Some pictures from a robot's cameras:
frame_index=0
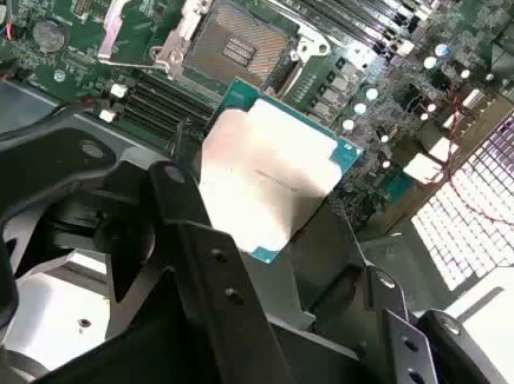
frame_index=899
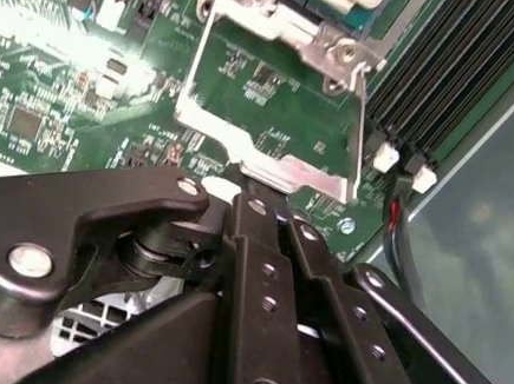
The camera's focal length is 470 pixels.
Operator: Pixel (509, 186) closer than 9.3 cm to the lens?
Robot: No
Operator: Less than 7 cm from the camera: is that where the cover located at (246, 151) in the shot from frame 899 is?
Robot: No
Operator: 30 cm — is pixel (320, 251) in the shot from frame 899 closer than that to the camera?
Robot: Yes
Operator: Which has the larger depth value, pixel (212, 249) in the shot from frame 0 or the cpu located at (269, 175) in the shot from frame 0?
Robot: cpu located at (269, 175) in the shot from frame 0
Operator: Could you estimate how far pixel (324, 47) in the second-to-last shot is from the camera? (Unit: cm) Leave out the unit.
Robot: 31.4
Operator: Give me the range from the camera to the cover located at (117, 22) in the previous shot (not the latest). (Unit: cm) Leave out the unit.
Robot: 24.8
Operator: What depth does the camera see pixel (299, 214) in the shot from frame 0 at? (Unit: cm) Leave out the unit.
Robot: 16.5
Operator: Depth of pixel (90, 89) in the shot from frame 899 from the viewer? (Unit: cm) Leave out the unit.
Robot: 17.7
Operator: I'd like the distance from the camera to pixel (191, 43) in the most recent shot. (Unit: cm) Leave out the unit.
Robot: 17.4
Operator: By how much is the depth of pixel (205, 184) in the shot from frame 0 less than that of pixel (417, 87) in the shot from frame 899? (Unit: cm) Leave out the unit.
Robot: 3.3
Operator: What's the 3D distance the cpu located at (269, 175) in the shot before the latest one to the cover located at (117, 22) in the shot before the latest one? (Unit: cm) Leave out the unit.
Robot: 14.5
